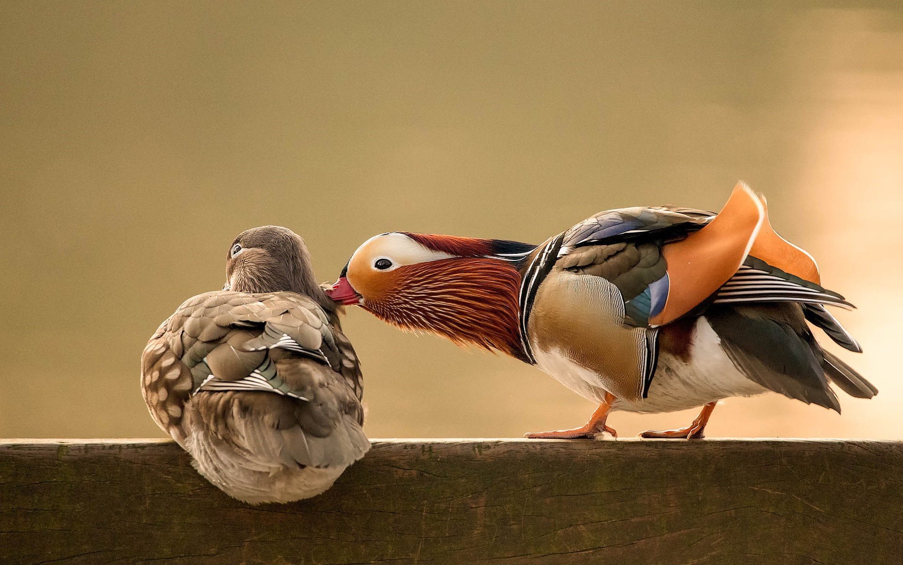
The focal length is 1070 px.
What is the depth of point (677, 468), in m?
0.82
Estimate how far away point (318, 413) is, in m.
0.71
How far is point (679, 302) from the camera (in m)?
0.82
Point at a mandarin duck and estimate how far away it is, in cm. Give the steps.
Location: (626, 309)
Edges: (341, 278), (851, 336)
Apparent size = √((851 − 341)² + (336 − 278)²) = 513 px
Actual size ≈ 40.5 cm
Distance from the camera = focal length × actual size / apparent size = 1070 × 40.5 / 513 = 84.5 cm
